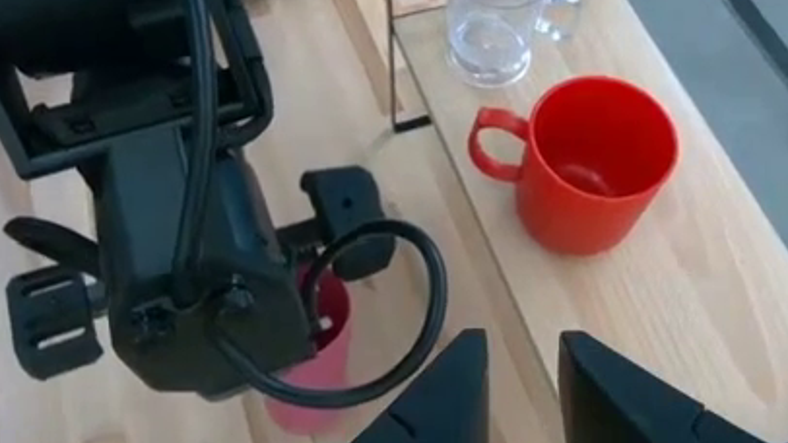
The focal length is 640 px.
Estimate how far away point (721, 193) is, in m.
0.460
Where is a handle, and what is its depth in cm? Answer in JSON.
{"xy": [565, 0], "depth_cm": 43.7}
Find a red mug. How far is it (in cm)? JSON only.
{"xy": [591, 173], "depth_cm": 44.0}
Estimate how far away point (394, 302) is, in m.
0.559
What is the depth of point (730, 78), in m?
1.843
